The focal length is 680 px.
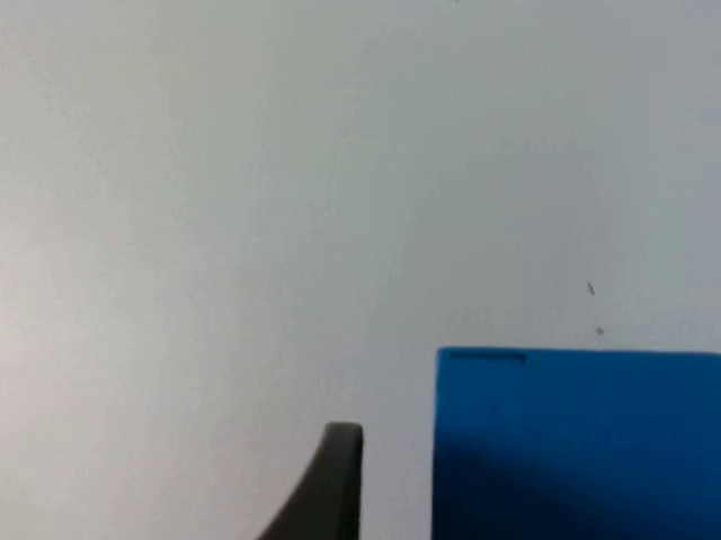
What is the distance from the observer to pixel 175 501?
0.18 metres

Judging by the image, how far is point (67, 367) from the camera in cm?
20.1

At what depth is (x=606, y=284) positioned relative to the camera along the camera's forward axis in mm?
170

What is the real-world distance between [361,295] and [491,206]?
4.2 centimetres

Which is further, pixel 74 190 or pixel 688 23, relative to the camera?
pixel 74 190

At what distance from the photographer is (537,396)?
12.3 cm

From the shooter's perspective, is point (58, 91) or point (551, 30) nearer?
point (551, 30)

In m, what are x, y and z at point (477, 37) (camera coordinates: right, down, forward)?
(0.033, -0.070, 0.192)

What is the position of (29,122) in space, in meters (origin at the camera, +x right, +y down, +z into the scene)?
(-0.105, -0.054, 0.221)

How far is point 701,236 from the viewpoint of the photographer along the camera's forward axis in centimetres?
16.8

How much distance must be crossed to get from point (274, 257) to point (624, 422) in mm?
107

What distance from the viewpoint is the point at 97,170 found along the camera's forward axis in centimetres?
21.2

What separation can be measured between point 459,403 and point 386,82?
10.7cm

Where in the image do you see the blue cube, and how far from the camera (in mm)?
(575, 444), 118 mm

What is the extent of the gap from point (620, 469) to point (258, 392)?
10.0 cm

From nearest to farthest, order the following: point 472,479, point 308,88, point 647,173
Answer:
point 472,479 < point 647,173 < point 308,88

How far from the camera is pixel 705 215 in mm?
168

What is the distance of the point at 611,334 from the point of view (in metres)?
0.17
